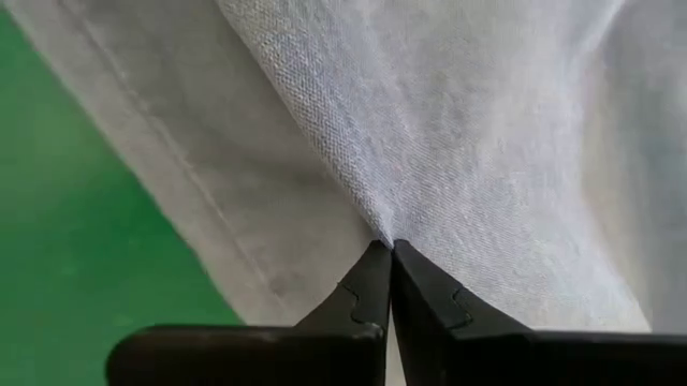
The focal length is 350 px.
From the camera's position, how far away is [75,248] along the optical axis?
0.117 metres

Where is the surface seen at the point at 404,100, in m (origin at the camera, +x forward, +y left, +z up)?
(0.131, -0.022, 0.036)

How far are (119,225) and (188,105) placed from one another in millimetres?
49

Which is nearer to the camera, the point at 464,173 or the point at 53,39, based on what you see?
the point at 53,39

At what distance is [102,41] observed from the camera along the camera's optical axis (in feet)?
0.340

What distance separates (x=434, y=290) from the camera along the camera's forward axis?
2.80 inches

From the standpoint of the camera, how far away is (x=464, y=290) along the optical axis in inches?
2.79

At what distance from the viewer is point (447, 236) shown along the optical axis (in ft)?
0.460

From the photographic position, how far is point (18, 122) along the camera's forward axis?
0.105 m

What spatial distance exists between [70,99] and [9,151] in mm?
24

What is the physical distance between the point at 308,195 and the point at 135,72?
6.7cm

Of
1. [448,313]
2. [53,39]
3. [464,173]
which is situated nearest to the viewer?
[448,313]

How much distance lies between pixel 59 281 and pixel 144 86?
0.246 ft

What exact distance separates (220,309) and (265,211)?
0.047 meters

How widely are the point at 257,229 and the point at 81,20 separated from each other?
0.271ft

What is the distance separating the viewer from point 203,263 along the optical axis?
13.1cm

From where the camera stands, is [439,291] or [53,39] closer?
[439,291]

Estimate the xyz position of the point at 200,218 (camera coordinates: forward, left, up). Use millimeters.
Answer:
(125, 53, -8)

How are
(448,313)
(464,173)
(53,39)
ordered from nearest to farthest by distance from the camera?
(448,313) → (53,39) → (464,173)

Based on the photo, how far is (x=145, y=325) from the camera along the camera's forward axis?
13.0cm

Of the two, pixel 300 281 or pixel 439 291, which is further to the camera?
pixel 300 281

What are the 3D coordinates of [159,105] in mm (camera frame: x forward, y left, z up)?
(111, 60, 29)

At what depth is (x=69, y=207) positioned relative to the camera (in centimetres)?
11.4
